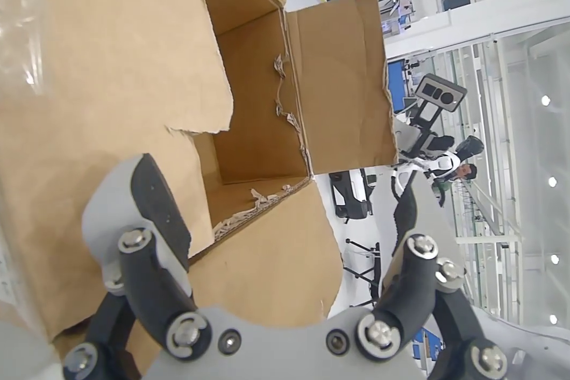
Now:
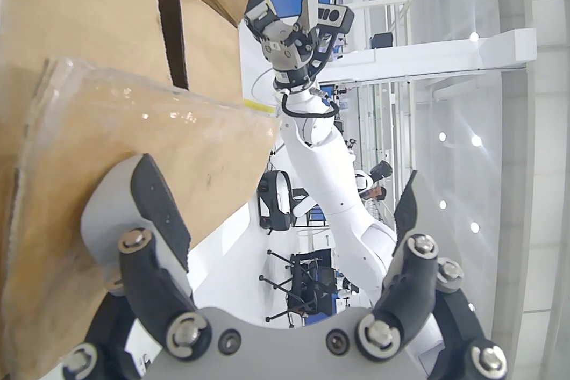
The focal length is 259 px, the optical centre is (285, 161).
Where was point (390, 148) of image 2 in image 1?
[479, 121]
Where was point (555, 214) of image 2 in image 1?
out of view
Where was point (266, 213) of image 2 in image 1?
[341, 201]
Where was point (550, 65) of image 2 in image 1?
out of view
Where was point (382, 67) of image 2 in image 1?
[460, 29]
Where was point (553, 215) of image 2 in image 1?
out of view
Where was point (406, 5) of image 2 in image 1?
out of view
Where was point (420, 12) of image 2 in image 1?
out of view
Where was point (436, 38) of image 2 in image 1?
out of view
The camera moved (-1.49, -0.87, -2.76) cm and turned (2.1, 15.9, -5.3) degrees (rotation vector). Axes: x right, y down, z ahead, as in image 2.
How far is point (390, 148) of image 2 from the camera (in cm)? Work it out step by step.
Same point in image 1: (479, 121)
Lens distortion: small
Without the rotation = (479, 121) rotated by (-2.1, -15.9, 5.3) degrees = (386, 148)
Disparity in x = 386 − 390 = -4 px, too small to triangulate
Estimated depth ≈ 816.7 cm
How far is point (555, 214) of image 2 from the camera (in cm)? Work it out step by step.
Same point in image 1: out of view, so can't triangulate
Estimated depth ≈ 555.5 cm
